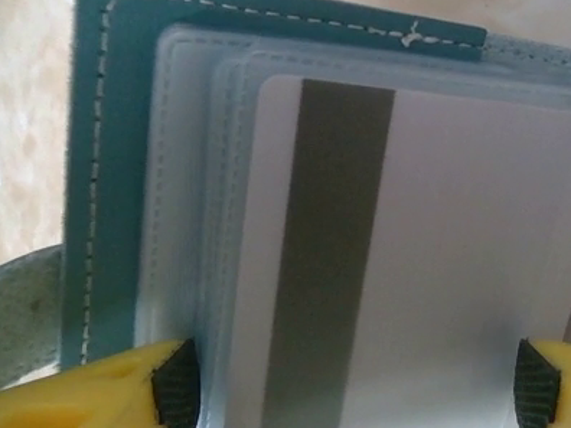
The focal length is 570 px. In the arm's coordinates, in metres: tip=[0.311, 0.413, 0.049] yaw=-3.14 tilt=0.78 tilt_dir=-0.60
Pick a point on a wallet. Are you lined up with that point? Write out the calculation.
Wallet: at (97, 165)
Spot straight below the gripper: (358, 368)
Offset right in the picture ≈ -0.017 m
Offset up in the picture ≈ 0.034 m
Picture right, in the arm's axes = (cos(yaw), sin(yaw)) = (cos(-3.14), sin(-3.14)) = (-1.000, -0.002)
Picture up, in the arm's axes = (-sin(yaw), cos(yaw)) = (0.002, -1.000)
Move = offset right × picture right + offset up × picture up = -0.017 × (-1.000, -0.002) + 0.034 × (0.002, -1.000) = (0.017, -0.034) m
Goal = tip + move = (0.311, 0.413) + (0.017, -0.034) = (0.328, 0.379) m
Distance to move = √(0.017² + (-0.034)²) = 0.038 m
Lined up (within 0.02 m)? 0.038 ≥ 0.02, so no
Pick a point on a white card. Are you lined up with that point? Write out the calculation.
White card: at (470, 280)
Spot straight below the gripper: (358, 368)
Offset right in the picture ≈ 0.016 m
Offset up in the picture ≈ 0.015 m
Picture right, in the arm's axes = (cos(yaw), sin(yaw)) = (cos(-3.14), sin(-3.14)) = (-1.000, -0.002)
Picture up, in the arm's axes = (-sin(yaw), cos(yaw)) = (0.002, -1.000)
Move = offset right × picture right + offset up × picture up = 0.016 × (-1.000, -0.002) + 0.015 × (0.002, -1.000) = (-0.016, -0.015) m
Goal = tip + move = (0.311, 0.413) + (-0.016, -0.015) = (0.295, 0.398) m
Distance to move = √((-0.016)² + (-0.015)²) = 0.022 m
Lined up (within 0.02 m)? 0.022 ≥ 0.02, so no
